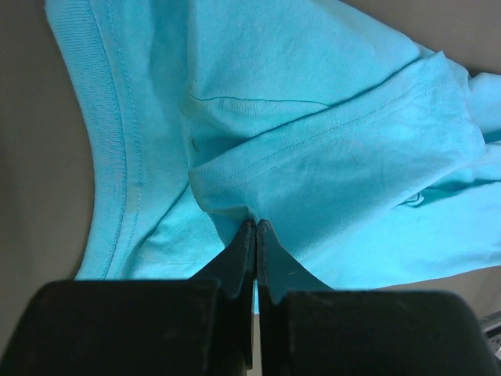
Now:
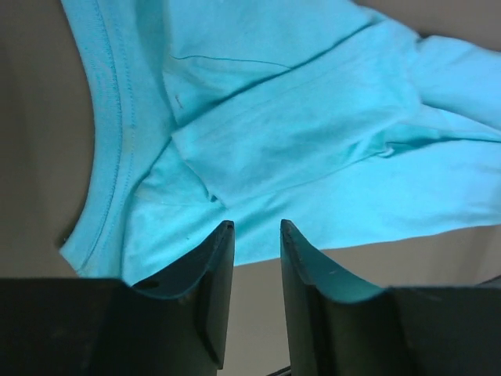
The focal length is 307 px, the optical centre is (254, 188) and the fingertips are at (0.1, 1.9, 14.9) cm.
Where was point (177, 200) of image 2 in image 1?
[185, 259]
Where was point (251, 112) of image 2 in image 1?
[282, 155]
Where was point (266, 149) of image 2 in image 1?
[301, 200]
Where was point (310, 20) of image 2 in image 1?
[359, 53]
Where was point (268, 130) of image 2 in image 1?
[302, 177]
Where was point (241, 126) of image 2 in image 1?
[270, 170]
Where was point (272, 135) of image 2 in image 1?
[308, 183]
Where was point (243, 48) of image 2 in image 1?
[280, 87]
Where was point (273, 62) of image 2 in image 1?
[313, 100]
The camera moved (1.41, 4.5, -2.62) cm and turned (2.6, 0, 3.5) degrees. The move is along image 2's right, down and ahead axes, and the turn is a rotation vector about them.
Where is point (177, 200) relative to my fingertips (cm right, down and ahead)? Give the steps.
Match in image 1: (185, 259)
Lens distortion: small
With the camera's turn undone = (185, 259) rotated by (-2.6, 0, -3.5) degrees = (189, 278)
Parallax in y = 278 - 200 = 78 px
Pixels from centre = 278 - 188 = 90 px
Depth = (focal length × move down - pixels from centre × move ahead) / parallax = (307 × 4.5 - 90 × (-2.62)) / 78 = (1381.5 - (-235.8)) / 78 = 1617.3 / 78 = 20.7 cm
Right of the camera = (x - centre x) × depth / focal length = (177 - 254) × 20.7 / 307 = -5.2 cm
Down from the camera = (y - centre y) × depth / focal length = (200 - 188) × 20.7 / 307 = 0.8 cm
From the fingertips = (right, down, depth) - fingertips = (-5.2, 0.8, 20.7) - (0.1, 1.9, 14.9) = (-5.3, -1.1, 5.8) cm
Would the fingertips close on that exact spot? no
